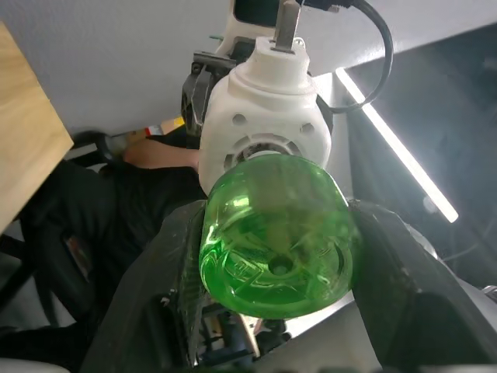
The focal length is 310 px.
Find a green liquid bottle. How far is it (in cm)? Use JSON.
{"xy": [280, 238], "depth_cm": 7.6}
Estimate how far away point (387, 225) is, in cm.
7.5
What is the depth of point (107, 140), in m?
0.92
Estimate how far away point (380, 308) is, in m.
0.07
